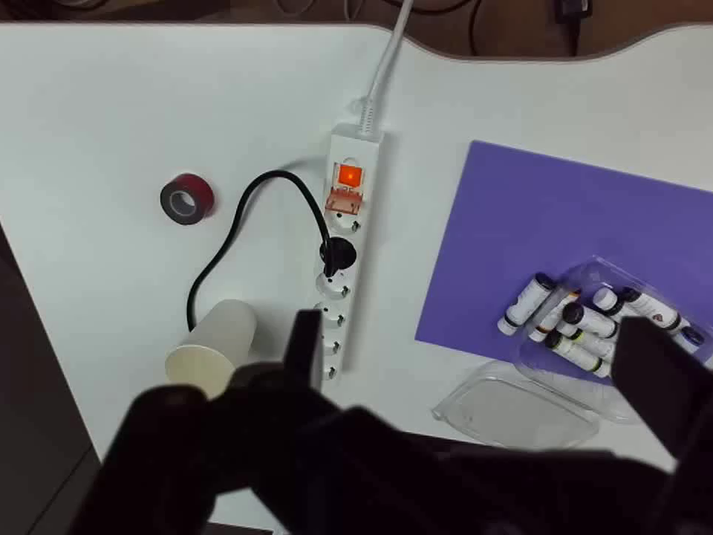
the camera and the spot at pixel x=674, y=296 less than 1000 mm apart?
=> yes
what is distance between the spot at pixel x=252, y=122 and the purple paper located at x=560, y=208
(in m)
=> around 0.324 m
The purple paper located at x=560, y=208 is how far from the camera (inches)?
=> around 21.6 in
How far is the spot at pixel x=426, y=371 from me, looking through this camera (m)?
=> around 0.695 m
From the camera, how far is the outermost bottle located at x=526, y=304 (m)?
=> around 0.589 m
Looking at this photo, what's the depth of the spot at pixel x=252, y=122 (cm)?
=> around 55.3 cm
